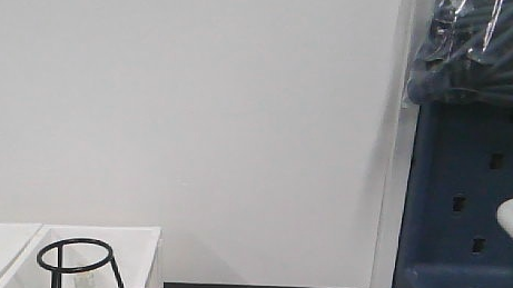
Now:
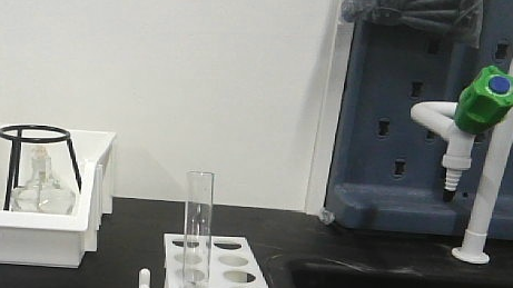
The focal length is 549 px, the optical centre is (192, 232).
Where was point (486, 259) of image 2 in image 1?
out of view
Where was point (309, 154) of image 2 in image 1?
[373, 230]
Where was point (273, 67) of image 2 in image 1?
[328, 143]
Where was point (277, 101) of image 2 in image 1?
[335, 178]
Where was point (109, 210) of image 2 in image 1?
out of view
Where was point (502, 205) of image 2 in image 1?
out of view
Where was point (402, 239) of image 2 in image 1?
out of view
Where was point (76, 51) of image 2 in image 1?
[114, 140]
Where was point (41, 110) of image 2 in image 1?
[82, 201]
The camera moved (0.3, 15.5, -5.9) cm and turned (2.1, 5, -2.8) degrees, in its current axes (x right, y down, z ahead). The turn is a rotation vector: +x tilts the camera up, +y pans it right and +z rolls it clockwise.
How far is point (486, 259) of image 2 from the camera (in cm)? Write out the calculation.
Same point in image 1: out of view, so can't triangulate
Depth by eye ≈ 71.0 cm
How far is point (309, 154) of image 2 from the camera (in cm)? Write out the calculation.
Same point in image 1: (373, 230)
Lens distortion: small
With the camera's turn undone = (373, 230) rotated by (-2.1, -5, 2.8) degrees = (321, 257)
Parallax in y = 257 − 154 = 103 px
Pixels from centre = 257 − 232 = 25 px
Depth = (focal length × move down − pixels from centre × move ahead) / parallax = (549 × 15.5 − 25 × (-5.9)) / 103 = (8509.5 − (-147.5)) / 103 = 8657 / 103 = 84.0 cm
